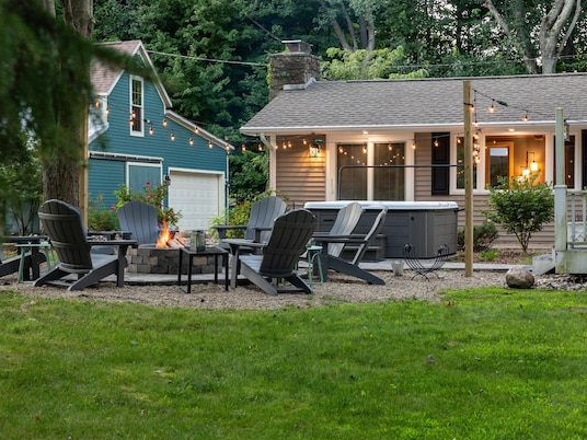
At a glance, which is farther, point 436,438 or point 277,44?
point 277,44

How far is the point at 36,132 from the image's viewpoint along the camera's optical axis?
1.90m

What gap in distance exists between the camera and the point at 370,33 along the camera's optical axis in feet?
106

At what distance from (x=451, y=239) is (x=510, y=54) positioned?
16.4 meters

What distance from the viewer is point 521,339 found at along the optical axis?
21.0ft

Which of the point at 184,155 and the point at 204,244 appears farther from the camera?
the point at 184,155

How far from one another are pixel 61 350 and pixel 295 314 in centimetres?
231

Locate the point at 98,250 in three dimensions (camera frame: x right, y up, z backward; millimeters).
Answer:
(-2565, -395, -11167)

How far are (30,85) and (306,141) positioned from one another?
54.0 ft

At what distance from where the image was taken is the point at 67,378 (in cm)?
512

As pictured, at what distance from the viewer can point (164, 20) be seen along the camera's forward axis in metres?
31.9

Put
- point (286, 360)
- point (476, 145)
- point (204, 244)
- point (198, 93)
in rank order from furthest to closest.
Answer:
point (198, 93) → point (476, 145) → point (204, 244) → point (286, 360)

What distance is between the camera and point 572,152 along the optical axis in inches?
652

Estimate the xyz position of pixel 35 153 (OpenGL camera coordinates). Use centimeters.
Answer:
(-64, 16, -211)

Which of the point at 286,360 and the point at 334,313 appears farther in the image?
the point at 334,313

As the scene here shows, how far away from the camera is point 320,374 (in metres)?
5.29

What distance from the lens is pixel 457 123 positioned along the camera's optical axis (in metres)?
16.7

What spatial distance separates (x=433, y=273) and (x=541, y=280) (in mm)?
1826

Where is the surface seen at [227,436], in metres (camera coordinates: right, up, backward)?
(-0.32, -1.05, -4.11)

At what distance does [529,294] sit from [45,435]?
6443 millimetres

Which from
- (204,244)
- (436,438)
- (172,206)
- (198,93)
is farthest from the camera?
(198,93)

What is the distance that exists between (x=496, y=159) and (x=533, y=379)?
1251cm

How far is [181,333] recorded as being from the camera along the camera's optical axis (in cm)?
666
